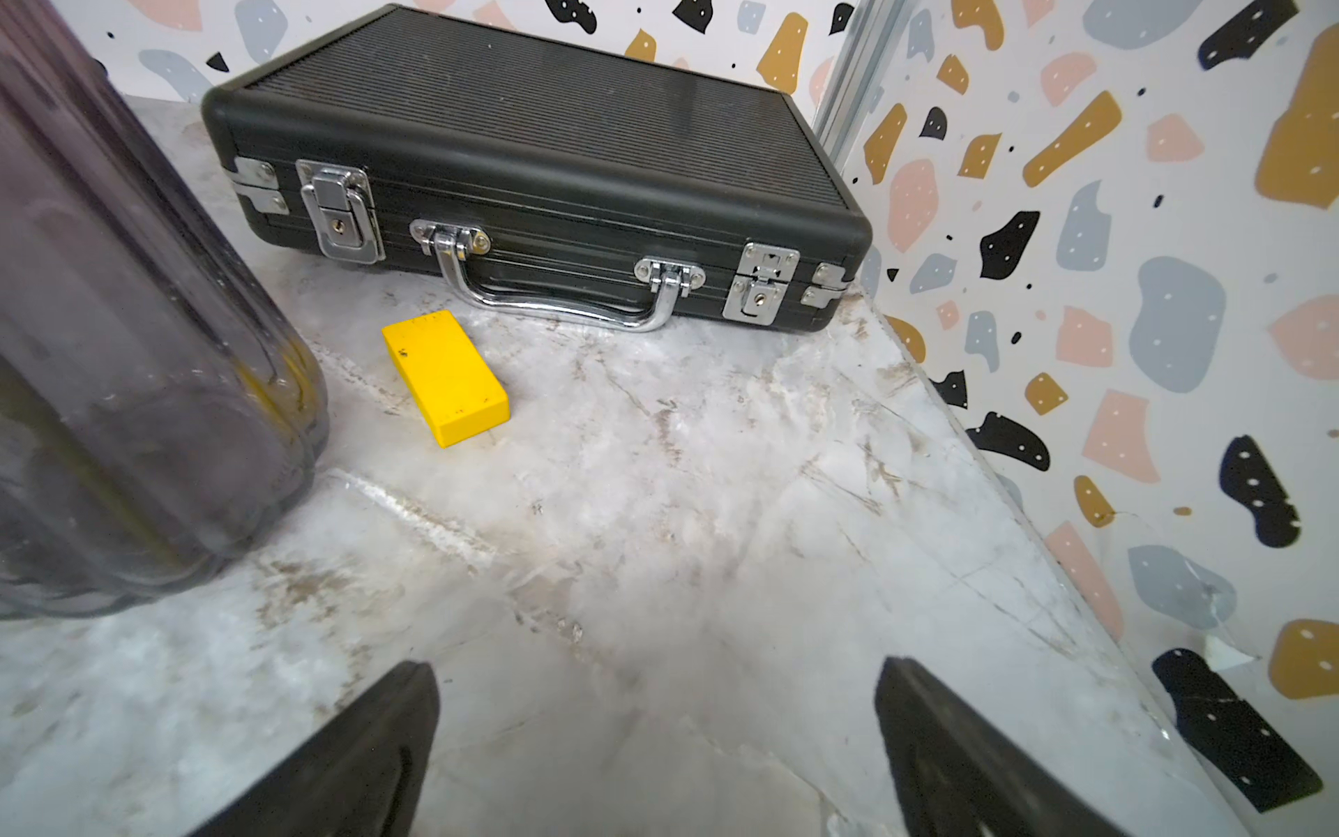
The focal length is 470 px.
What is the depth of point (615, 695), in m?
0.147
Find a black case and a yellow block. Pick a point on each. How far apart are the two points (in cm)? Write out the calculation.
Black case: pixel (602, 158), depth: about 21.6 cm
Yellow block: pixel (457, 393), depth: about 18.8 cm
Gap across the image: about 11.6 cm
Depth gap = 21.6 - 18.8 = 2.8 cm
Straight-line distance = sqrt(gap across the image^2 + depth gap^2) = sqrt(11.6^2 + 2.8^2) = 11.9 cm
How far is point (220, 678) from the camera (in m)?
0.130
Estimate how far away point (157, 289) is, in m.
0.101
